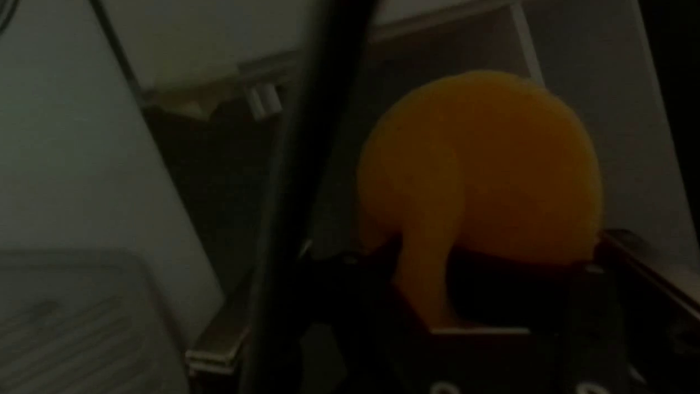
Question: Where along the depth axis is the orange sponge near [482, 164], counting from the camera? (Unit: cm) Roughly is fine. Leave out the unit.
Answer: 12

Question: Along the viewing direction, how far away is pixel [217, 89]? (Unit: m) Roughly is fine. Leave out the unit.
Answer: 0.13

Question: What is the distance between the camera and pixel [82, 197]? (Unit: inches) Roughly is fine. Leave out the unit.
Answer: 4

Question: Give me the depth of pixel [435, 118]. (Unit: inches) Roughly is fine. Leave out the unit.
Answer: 5

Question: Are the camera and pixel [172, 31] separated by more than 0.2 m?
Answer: No

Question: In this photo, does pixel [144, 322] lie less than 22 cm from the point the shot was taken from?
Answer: Yes

